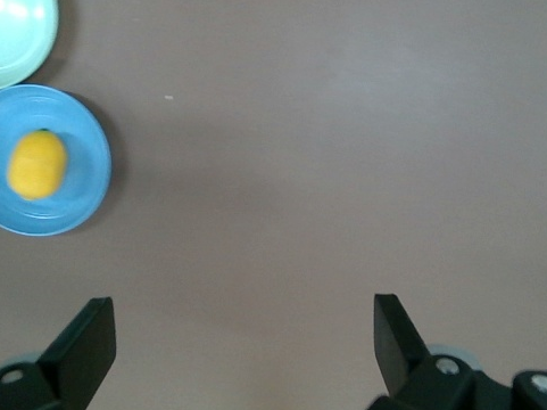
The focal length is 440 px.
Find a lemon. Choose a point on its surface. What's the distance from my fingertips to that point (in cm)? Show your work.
Where the fingertips would meet: pixel (244, 303), depth ≈ 16.4 cm
Lemon: pixel (35, 165), depth ≈ 53.1 cm
Ahead = object depth - fingertip depth = 53.1 - 16.4 = 36.7 cm
Right of the fingertips ≈ -27.8 cm
Down from the fingertips ≈ -3.2 cm
Distance = √(ahead² + right² + down²) = √(36.7² + (-27.8)² + (-3.2)²) = 46.2 cm
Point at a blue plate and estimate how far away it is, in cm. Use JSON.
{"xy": [83, 194], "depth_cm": 58.3}
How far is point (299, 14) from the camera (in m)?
0.566
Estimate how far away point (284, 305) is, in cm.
61.4
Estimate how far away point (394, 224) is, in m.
0.598
